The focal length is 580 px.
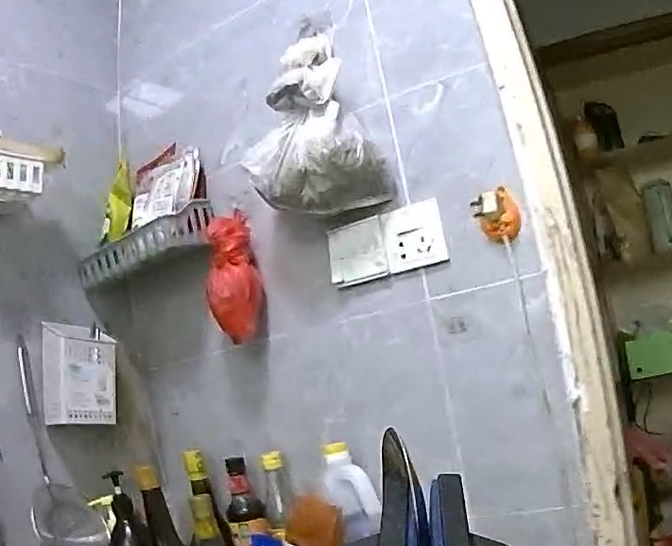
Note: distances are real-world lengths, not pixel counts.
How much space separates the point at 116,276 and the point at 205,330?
0.186 metres

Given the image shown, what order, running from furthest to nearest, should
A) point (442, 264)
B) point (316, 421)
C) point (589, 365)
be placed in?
1. point (316, 421)
2. point (442, 264)
3. point (589, 365)

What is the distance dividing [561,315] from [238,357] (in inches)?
20.05

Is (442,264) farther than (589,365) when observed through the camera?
Yes

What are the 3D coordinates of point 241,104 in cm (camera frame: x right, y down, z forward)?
(-16.6, -29.0, 96.4)

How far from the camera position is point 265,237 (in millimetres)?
913

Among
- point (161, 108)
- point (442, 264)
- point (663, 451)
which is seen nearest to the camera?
point (442, 264)

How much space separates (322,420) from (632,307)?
1.452 metres

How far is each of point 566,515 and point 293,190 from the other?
558mm

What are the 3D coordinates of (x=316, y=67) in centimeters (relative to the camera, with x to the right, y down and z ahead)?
(-3.4, -30.0, 81.2)

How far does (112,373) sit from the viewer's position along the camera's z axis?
911mm

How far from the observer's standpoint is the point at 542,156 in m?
0.712

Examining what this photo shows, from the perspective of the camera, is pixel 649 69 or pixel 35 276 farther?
pixel 649 69

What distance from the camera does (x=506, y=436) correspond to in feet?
2.295

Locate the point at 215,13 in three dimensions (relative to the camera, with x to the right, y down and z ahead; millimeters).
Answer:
(-242, -501, 1027)

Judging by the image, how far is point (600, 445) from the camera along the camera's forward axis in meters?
0.649

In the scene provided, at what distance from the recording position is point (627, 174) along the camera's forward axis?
186.1 centimetres

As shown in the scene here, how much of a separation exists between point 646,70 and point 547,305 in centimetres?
167.4

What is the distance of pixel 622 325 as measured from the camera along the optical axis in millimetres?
1843

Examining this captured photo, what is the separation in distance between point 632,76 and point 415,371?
171.9 cm

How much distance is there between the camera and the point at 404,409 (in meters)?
0.774

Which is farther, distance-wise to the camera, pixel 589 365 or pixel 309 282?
pixel 309 282

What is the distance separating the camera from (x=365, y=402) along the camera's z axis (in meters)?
0.805
